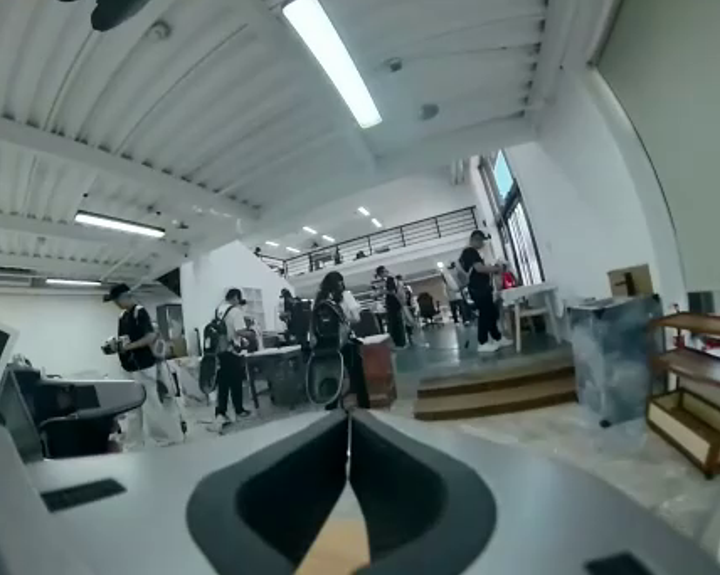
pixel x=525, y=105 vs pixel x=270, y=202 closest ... Pixel x=525, y=105
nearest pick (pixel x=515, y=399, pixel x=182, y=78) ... Pixel x=182, y=78
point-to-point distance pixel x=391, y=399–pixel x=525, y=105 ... 351 cm
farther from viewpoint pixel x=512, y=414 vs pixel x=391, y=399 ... Pixel x=391, y=399
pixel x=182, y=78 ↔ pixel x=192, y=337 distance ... 406 cm
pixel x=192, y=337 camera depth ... 400 cm
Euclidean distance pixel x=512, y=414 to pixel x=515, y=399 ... 14 cm
